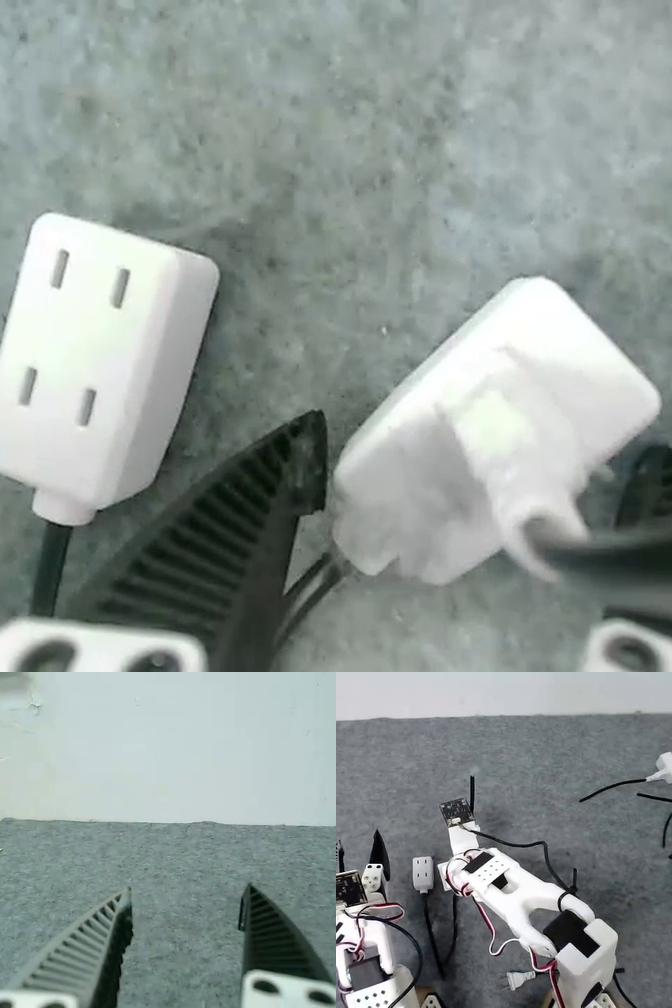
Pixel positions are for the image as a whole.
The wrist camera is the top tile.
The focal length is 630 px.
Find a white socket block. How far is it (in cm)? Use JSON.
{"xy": [94, 364], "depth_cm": 11.0}
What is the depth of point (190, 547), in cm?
9.2
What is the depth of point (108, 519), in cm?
13.3
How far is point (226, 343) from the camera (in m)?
0.124
